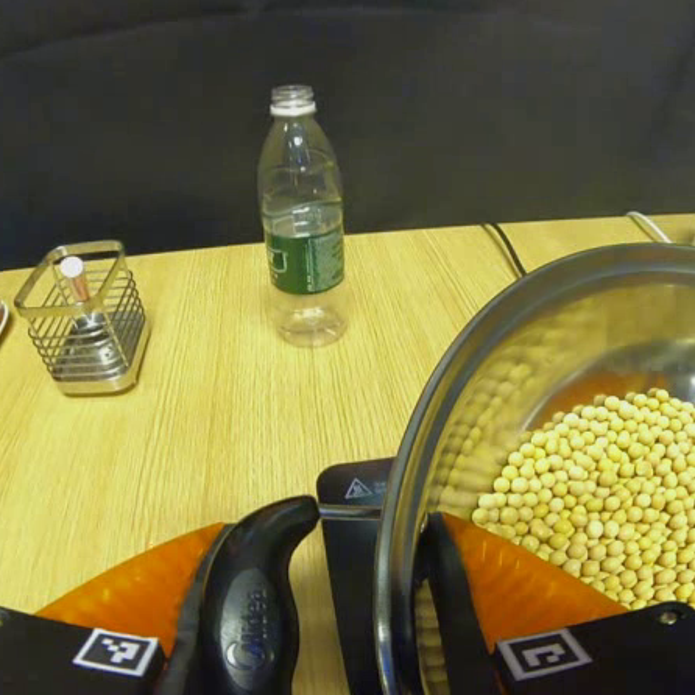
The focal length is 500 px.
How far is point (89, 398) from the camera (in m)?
0.37
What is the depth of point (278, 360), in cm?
39.8
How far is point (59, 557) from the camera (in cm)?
24.2
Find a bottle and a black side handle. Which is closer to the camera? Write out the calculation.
Bottle: pixel (296, 161), depth ≈ 34.2 cm
Black side handle: pixel (246, 589), depth ≈ 9.6 cm
Comparison: 9.6 < 34.2
Answer: black side handle
